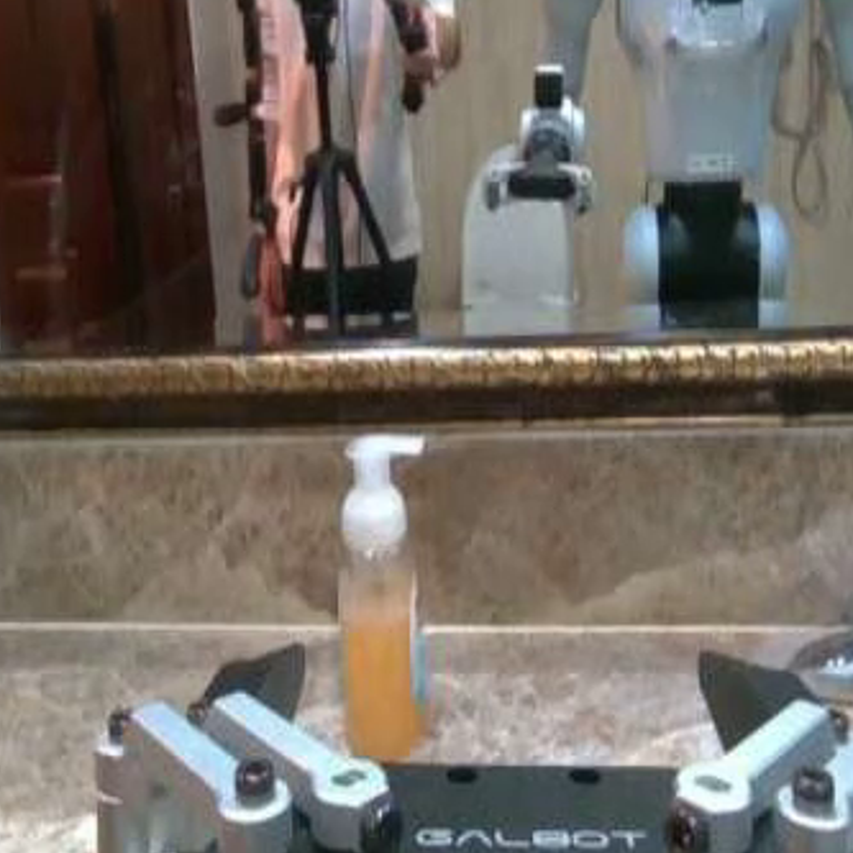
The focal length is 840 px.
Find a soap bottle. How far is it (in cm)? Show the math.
Pixel: (385, 674)
Edge pixels: (339, 598), (416, 597)
Span in pixels = √((416 − 339)² + (598 − 597)²) = 77 px
Real span ≈ 5.2 cm
Distance = focal length × real span / span in pixels = 840 × 5.2 / 77 = 56.7 cm
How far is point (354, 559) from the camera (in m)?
0.571
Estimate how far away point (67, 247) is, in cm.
208.0
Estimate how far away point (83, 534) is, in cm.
71.5
